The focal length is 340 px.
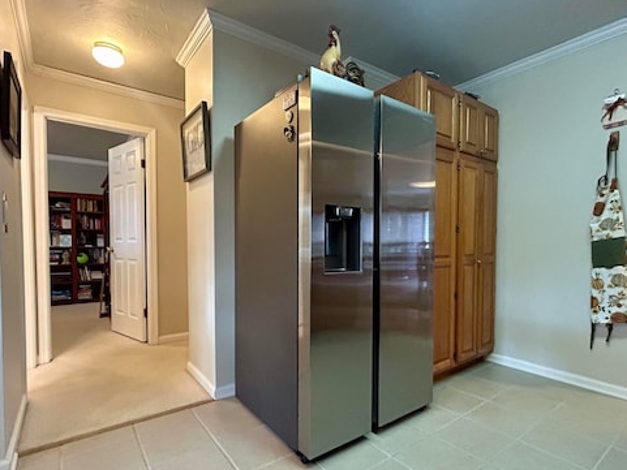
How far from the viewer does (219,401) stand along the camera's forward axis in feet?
7.42

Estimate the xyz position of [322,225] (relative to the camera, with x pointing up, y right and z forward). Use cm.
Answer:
(4, 5, 162)

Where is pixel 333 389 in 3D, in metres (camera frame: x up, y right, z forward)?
(-0.77, 0.10, 1.64)

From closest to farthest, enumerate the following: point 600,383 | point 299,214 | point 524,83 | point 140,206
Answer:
point 299,214 → point 600,383 → point 524,83 → point 140,206

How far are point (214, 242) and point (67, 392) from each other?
4.76 ft

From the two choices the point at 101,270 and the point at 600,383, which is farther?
the point at 101,270

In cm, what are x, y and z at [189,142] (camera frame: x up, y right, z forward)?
(70, -95, 274)

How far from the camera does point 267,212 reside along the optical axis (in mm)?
1935

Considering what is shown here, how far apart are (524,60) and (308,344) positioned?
2.82 metres

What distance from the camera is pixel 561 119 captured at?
8.47 feet

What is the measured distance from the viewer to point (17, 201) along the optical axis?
2.27m

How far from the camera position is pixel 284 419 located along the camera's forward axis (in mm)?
1738

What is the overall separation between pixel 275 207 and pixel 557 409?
84.7 inches

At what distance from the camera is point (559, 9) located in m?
2.18

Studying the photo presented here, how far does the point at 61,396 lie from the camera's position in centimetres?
232

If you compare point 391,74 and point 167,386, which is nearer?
point 167,386

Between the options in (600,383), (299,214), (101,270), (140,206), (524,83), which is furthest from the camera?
(101,270)

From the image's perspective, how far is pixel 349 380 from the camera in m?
1.70

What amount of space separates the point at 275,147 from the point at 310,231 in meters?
0.54

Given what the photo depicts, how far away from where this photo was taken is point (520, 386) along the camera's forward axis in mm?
2389

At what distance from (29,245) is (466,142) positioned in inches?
142

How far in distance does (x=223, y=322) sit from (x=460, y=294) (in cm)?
175

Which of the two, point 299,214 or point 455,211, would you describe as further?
point 455,211
